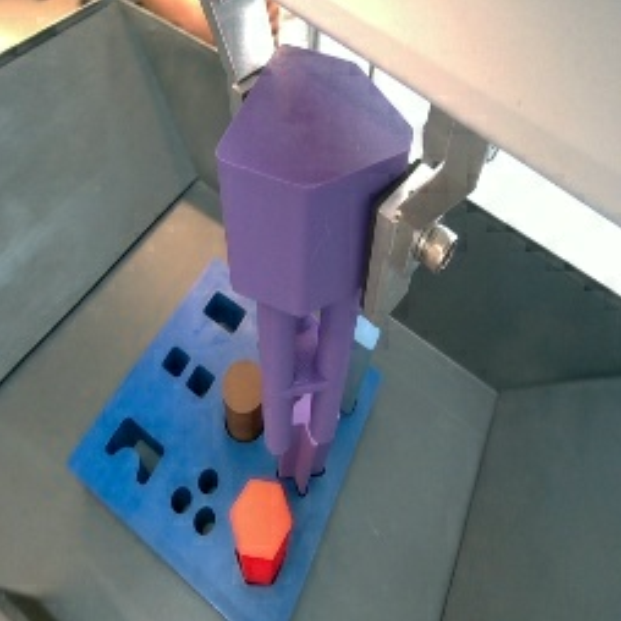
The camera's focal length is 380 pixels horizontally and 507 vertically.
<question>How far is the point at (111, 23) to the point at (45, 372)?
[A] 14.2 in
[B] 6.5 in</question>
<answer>[A] 14.2 in</answer>
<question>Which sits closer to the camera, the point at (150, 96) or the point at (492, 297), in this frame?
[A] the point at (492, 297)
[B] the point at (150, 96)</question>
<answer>[A] the point at (492, 297)</answer>
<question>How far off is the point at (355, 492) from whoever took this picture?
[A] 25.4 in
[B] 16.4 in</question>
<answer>[B] 16.4 in</answer>
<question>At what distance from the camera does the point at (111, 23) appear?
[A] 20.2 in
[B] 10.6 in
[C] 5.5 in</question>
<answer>[A] 20.2 in</answer>
